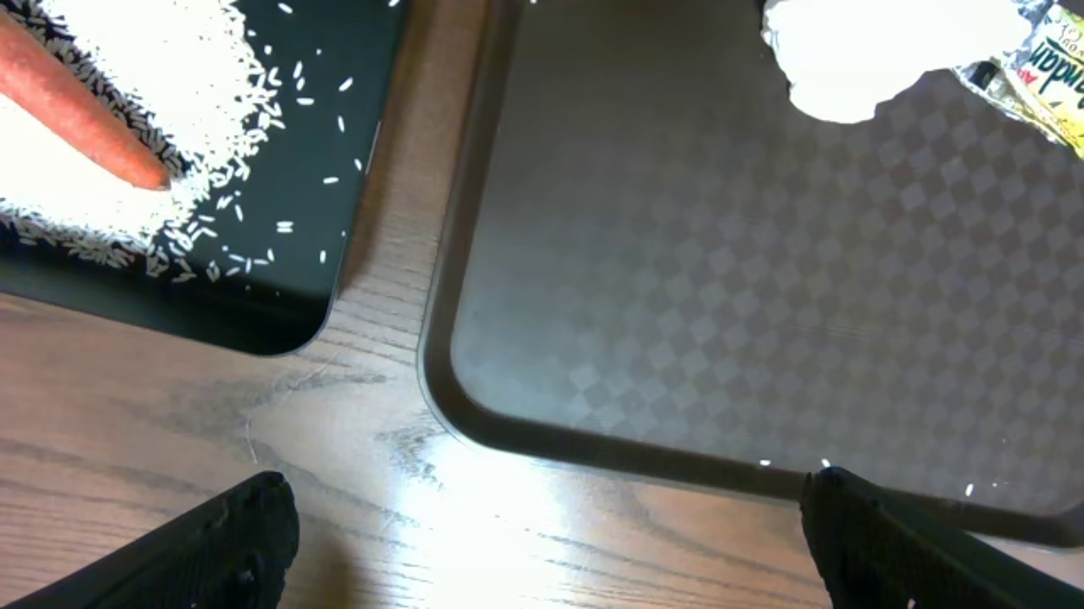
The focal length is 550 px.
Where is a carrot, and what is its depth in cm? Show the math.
Pixel: (39, 85)
Endpoints: (53, 131), (89, 93)
Size in the image = √((89 − 53)² + (131 − 93)²) = 52 px
Physical size ≈ 2.0 cm
Distance = focal length × physical size ÷ size in the image = 550 × 2.0 ÷ 52 = 21.2 cm
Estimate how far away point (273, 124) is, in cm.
24.0
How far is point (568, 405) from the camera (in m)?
0.278
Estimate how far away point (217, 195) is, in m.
0.242
